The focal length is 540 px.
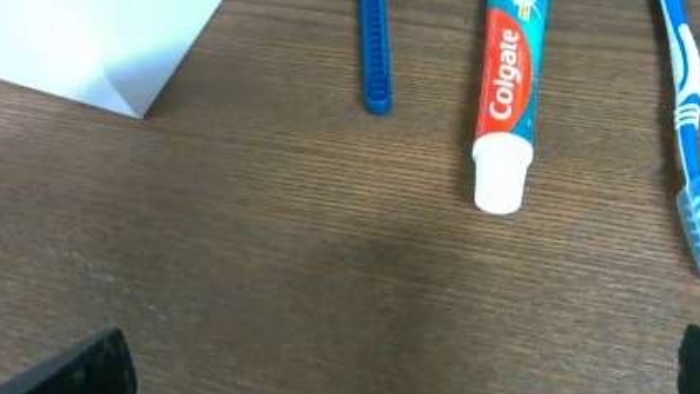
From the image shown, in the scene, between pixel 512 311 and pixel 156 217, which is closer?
pixel 512 311

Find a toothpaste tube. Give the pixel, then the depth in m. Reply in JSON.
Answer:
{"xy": [507, 74], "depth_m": 0.200}

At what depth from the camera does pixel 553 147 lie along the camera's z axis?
0.206 m

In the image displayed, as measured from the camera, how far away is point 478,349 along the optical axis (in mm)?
177

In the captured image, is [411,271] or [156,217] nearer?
[411,271]

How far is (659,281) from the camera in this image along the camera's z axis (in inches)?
7.01

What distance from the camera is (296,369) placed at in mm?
183

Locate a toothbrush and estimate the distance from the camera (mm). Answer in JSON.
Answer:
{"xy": [684, 80], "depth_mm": 200}

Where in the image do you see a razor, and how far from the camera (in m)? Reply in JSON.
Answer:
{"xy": [375, 14], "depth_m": 0.241}

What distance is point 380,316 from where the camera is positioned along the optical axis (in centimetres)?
18.7

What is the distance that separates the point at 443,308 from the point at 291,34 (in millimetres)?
143

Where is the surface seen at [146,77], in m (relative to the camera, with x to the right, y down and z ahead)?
(-0.085, -0.051, 0.232)

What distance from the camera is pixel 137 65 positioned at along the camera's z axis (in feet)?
0.740

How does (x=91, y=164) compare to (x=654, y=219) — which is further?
(x=91, y=164)

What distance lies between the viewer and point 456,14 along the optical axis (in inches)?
9.61

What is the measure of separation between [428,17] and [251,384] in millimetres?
171

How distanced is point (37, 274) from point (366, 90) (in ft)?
0.466

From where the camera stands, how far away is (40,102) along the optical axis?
0.249m

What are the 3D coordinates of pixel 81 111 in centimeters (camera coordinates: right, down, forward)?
(-11.7, -3.8, 24.5)
